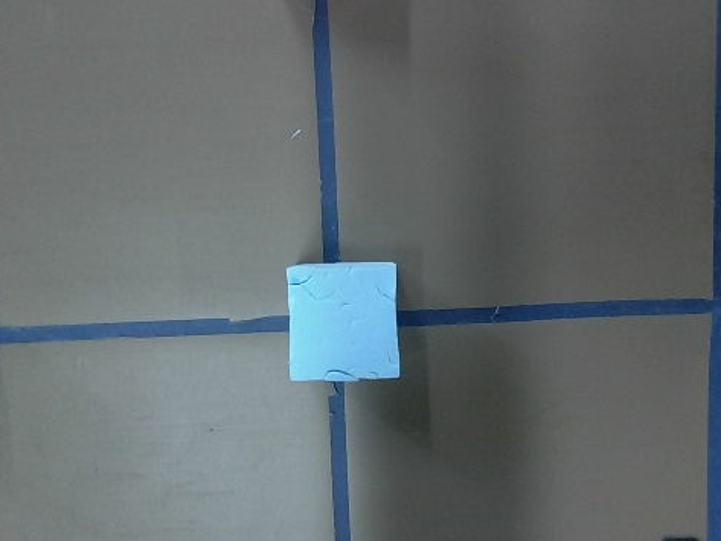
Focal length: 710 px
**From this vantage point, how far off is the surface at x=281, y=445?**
44.0 centimetres

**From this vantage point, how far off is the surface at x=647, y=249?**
43.0 centimetres

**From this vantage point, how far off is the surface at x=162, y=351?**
43.7 centimetres

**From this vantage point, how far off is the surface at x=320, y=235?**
43.2 centimetres

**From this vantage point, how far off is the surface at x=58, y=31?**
42.7 centimetres

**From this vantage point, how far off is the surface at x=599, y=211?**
42.9 centimetres

